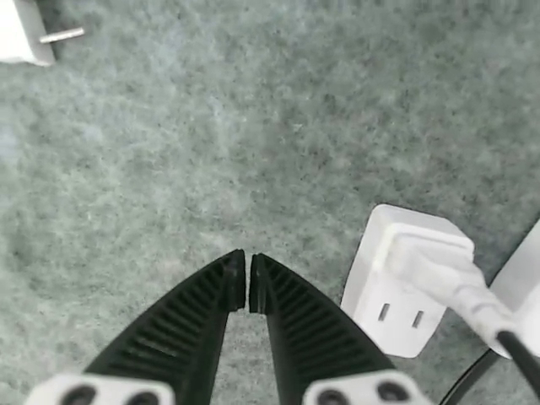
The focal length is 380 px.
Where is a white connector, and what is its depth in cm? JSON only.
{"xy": [413, 270], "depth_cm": 11.0}
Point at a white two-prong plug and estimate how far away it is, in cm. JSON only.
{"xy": [25, 41], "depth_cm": 11.0}
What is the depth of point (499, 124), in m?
0.128
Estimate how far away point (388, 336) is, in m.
0.131
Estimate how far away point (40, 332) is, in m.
0.150
